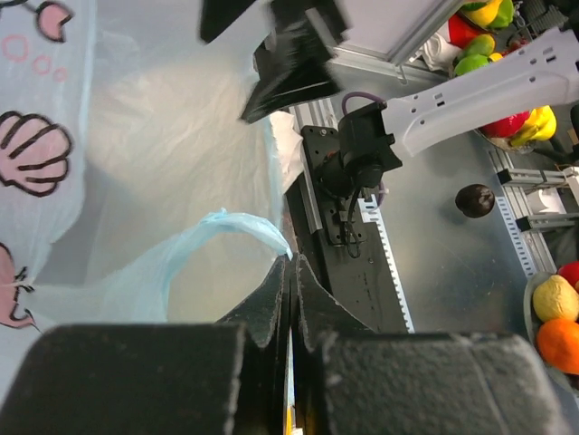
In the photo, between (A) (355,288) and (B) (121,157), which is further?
(A) (355,288)

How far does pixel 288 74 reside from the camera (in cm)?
24.2

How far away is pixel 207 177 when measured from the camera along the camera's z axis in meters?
0.459

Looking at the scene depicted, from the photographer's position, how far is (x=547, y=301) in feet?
2.049

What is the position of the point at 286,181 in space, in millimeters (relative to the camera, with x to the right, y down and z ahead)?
(-12, -53, 508)

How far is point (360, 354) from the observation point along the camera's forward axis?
0.032 m

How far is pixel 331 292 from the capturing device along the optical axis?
1.616 feet

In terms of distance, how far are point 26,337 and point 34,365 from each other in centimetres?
38.3

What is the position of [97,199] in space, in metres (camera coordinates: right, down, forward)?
(-0.226, -0.022, 0.404)

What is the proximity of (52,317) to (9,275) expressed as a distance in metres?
0.055

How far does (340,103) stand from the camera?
641 mm

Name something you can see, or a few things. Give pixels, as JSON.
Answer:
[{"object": "loop handle", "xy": [217, 231]}]

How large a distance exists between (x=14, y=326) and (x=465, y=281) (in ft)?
2.077

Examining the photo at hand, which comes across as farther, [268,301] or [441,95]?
[441,95]

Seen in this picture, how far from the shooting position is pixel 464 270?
63.1 centimetres

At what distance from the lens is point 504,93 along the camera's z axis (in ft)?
1.158

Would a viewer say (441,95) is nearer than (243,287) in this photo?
Yes

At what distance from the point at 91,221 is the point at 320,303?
1.254ft
